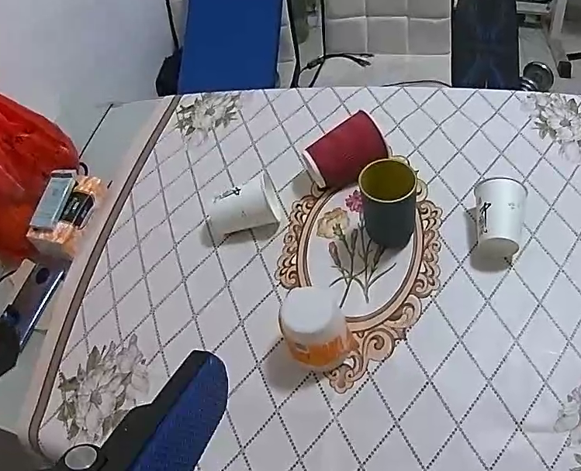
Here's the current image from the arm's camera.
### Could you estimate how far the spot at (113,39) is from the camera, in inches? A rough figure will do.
Around 47 in.

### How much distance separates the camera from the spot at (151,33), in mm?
Around 1385 mm.

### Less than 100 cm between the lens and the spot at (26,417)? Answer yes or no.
Yes.

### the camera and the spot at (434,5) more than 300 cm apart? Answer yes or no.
No.

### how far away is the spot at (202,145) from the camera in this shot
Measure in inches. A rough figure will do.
Around 33 in.

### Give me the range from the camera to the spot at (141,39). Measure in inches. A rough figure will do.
Around 53 in.

